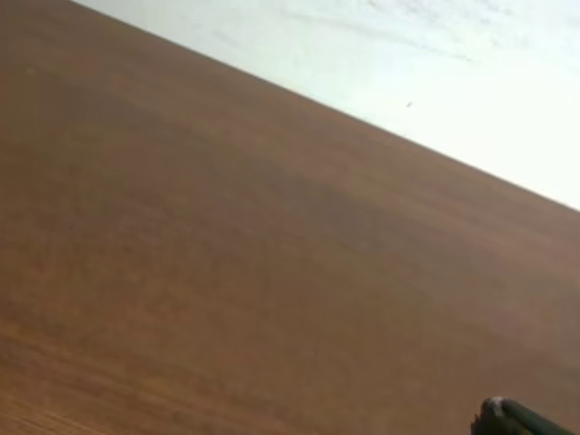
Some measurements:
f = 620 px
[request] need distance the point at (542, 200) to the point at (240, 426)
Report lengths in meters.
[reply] ~0.474 meters
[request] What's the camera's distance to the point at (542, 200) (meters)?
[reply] ~0.671 meters
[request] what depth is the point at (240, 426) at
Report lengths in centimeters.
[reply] ~30.3 centimeters
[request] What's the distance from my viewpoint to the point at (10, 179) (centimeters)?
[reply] ~36.3 centimeters
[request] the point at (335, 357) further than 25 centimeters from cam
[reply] Yes
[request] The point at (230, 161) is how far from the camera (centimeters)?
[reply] ~48.3 centimeters
